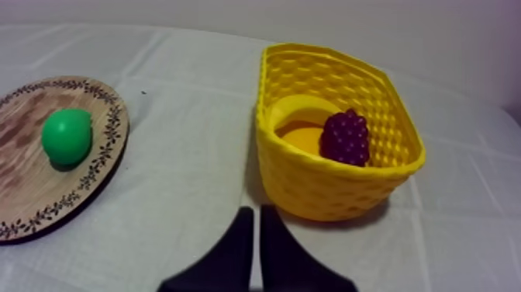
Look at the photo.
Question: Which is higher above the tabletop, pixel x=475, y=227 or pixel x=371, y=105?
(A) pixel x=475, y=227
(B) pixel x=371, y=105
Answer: B

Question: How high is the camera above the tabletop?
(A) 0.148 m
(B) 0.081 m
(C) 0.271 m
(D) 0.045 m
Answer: C

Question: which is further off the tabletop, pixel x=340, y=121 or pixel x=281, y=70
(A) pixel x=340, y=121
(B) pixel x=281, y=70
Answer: B

